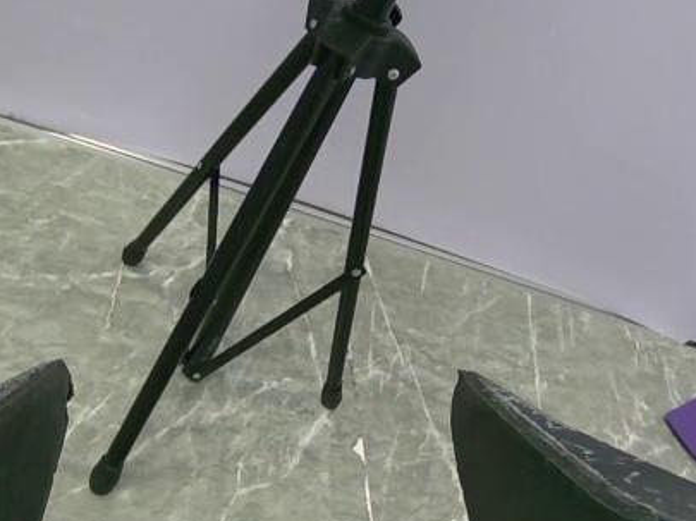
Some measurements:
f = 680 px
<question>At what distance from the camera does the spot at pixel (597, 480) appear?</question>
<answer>The depth is 8.7 centimeters.</answer>
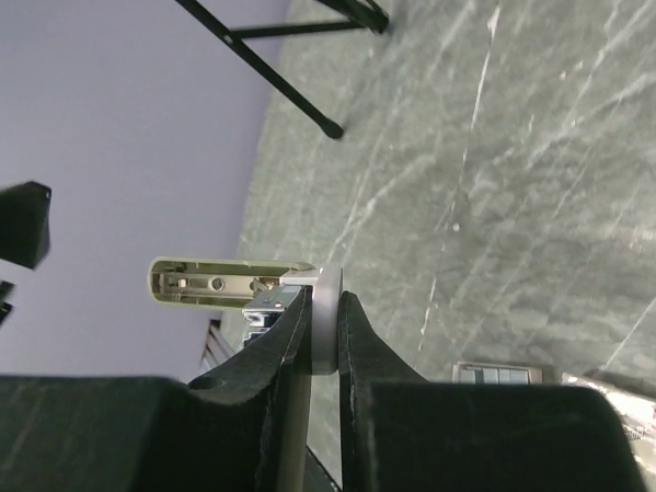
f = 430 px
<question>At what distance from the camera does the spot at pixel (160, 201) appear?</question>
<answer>The depth is 74.4 centimeters.</answer>
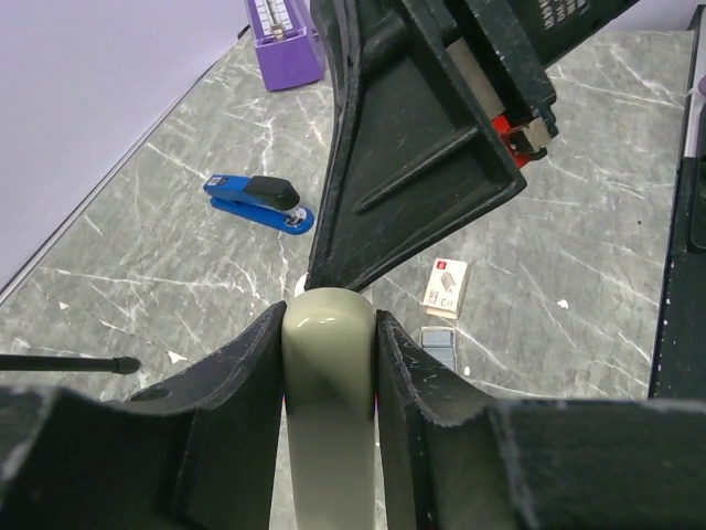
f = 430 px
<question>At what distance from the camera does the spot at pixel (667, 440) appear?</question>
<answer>The depth is 3.2 centimeters.</answer>
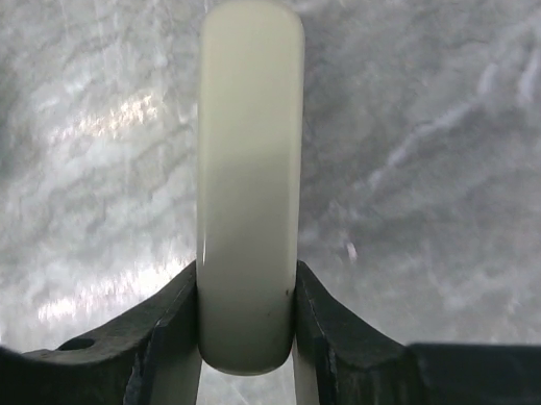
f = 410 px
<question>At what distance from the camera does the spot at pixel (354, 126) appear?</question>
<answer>The depth is 16.0 centimeters.</answer>
